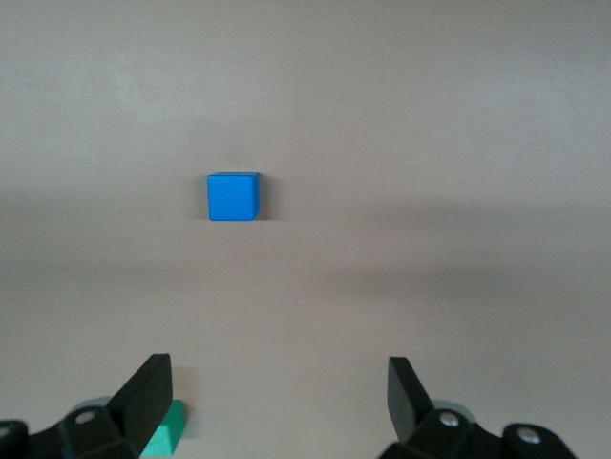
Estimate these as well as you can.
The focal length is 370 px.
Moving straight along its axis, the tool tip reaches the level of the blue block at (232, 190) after 9.5 inches.
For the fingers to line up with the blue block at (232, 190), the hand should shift 2.7 inches left.
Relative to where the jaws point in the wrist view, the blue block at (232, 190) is 3.0 inches up.
